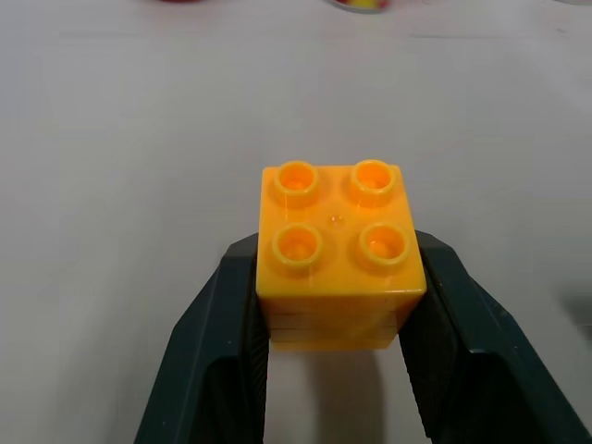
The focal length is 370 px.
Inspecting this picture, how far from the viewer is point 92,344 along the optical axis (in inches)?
4.10

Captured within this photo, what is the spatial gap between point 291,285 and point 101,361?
2.70 inches

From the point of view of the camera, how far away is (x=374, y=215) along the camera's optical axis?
78 mm

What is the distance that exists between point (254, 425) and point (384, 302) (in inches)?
1.34

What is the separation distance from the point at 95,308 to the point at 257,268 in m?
0.069

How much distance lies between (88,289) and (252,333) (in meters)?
0.080

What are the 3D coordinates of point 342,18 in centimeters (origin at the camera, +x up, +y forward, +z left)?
(17.4, 30.8, -3.9)

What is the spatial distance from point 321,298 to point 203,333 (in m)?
0.022

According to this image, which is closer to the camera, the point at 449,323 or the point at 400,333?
the point at 449,323

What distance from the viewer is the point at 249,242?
0.086m

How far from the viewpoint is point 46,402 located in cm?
9.4

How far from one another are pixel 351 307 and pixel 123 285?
0.079 metres

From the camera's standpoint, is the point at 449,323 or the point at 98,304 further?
the point at 98,304

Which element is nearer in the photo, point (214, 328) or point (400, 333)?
point (214, 328)

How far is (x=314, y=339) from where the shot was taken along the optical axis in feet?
0.301

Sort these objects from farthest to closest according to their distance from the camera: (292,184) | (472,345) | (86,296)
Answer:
(86,296), (292,184), (472,345)

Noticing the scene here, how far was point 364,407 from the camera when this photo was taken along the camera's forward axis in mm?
90

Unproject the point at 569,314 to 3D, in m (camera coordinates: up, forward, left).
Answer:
(-0.031, 0.121, -0.091)

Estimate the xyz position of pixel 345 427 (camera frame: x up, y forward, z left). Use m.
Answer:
(-0.050, 0.089, -0.012)

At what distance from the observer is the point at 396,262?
0.221 ft

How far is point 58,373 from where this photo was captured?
0.099 meters

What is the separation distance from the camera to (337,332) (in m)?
0.086

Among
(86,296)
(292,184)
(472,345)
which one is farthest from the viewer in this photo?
(86,296)
